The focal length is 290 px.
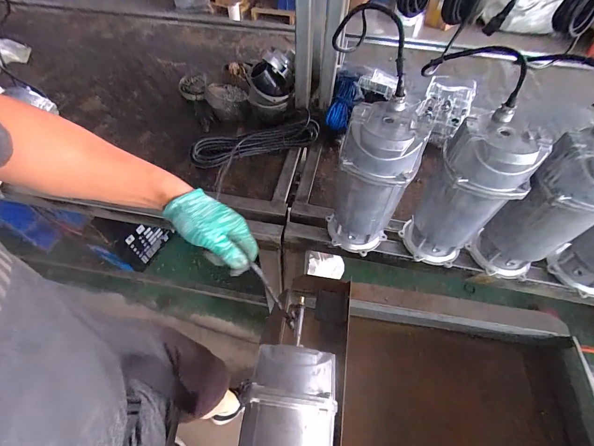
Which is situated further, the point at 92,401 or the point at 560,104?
the point at 560,104

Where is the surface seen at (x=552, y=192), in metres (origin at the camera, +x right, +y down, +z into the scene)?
(0.402, -0.048, 0.457)

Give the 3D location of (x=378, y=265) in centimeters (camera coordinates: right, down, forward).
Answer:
(37.5, 19.6, 133.1)

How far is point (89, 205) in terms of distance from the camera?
0.72 m

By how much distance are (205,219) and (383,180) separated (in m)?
0.27

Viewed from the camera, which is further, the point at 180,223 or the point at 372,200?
the point at 372,200

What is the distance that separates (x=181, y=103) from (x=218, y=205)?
789mm

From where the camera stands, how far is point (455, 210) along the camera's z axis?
0.51 meters

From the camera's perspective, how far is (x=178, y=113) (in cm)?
102.6

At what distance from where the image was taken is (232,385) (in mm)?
1115

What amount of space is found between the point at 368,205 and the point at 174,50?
1.34 m

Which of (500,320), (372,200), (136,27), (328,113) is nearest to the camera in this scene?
(372,200)

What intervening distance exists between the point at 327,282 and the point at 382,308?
0.410 feet

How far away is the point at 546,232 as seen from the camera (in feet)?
1.63

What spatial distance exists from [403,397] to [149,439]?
0.59 m

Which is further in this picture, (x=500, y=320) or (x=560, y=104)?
(x=560, y=104)

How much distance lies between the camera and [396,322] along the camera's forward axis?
644mm

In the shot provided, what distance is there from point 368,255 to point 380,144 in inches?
12.06

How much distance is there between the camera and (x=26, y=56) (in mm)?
1111

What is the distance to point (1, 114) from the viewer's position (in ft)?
1.04

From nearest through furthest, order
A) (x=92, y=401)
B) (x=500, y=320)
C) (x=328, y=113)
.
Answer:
(x=92, y=401) → (x=500, y=320) → (x=328, y=113)

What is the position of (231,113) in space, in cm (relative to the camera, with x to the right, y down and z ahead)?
(-20.6, -34.5, 91.7)

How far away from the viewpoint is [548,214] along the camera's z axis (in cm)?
47.0
